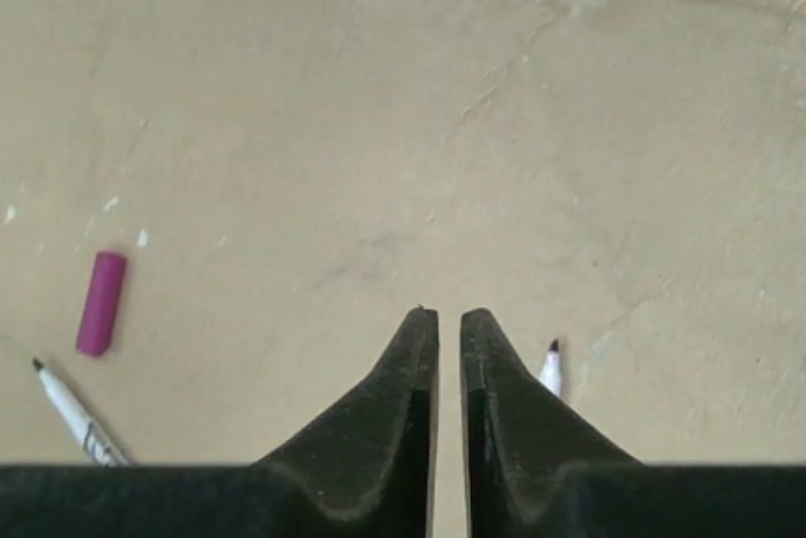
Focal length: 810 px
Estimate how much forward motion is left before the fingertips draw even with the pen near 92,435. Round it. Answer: approximately 0.06 meters
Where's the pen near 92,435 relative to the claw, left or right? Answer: left
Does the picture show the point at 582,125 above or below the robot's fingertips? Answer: above
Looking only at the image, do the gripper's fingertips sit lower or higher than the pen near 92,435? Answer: higher
